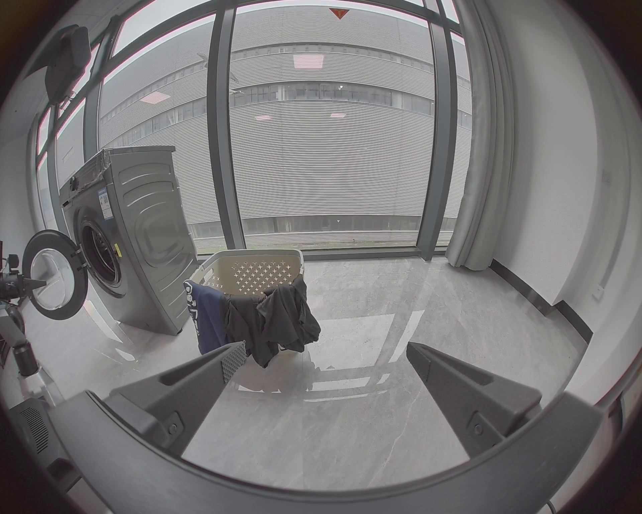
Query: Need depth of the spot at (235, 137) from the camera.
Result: 92.3 cm
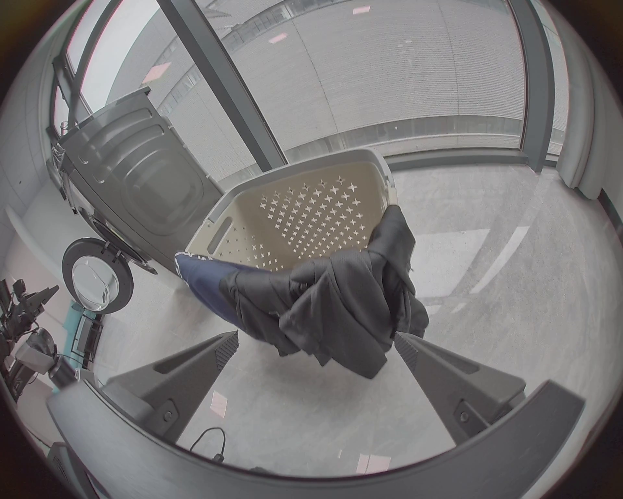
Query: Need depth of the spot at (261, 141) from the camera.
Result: 73.6 cm
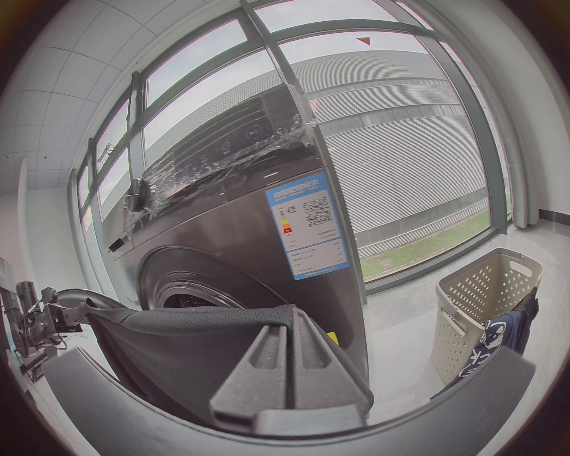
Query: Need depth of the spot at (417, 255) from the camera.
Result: 88.4 cm
